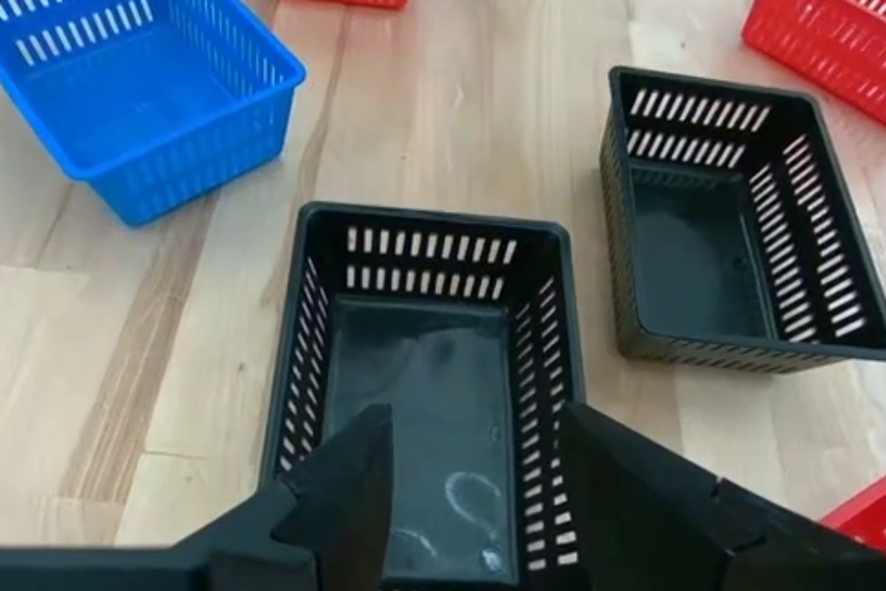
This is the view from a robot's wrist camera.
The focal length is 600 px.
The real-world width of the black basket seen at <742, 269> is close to 0.109 m.
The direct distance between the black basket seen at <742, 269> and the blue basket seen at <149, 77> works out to 0.340 m.
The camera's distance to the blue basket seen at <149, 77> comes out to 0.330 m.
